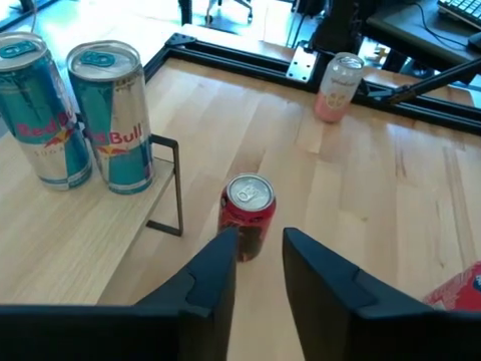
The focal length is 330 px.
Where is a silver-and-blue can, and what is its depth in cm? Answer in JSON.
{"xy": [12, 63], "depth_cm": 22.2}
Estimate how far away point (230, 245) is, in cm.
9.0
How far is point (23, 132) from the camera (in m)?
0.254
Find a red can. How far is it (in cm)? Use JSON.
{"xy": [249, 202], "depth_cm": 36.2}
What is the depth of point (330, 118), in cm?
65.3
